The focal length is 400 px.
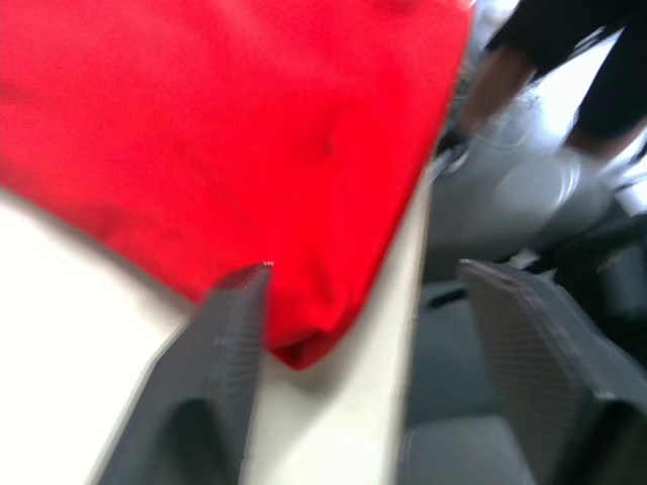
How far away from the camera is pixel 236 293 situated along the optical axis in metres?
0.074

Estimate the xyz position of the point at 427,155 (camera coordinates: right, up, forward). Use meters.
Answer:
(0.033, 0.028, 0.125)

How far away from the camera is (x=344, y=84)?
13.1cm

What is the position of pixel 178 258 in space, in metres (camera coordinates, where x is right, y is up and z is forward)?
(-0.036, -0.004, 0.100)

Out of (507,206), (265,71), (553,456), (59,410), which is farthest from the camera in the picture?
(507,206)

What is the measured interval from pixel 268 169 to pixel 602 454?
9.8 centimetres

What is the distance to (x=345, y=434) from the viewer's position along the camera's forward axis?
0.341 ft

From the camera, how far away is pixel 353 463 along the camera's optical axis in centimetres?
10.0

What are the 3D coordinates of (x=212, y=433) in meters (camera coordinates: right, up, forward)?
(-0.016, -0.028, 0.059)

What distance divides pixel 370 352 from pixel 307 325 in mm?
34

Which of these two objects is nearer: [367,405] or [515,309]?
[515,309]

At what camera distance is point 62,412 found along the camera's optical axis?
9.5 cm

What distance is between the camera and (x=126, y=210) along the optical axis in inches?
4.11

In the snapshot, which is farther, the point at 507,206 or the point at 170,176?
the point at 507,206

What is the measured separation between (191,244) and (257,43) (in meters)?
0.076

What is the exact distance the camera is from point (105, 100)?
119mm

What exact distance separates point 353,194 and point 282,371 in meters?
0.052

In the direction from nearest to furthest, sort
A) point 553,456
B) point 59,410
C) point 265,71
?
1. point 553,456
2. point 59,410
3. point 265,71

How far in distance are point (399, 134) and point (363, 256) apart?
4.5 centimetres

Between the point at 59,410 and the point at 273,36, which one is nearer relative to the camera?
the point at 59,410

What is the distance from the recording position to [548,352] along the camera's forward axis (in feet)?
0.205

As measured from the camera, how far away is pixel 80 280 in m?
0.113

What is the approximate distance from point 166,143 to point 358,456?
10.1 centimetres
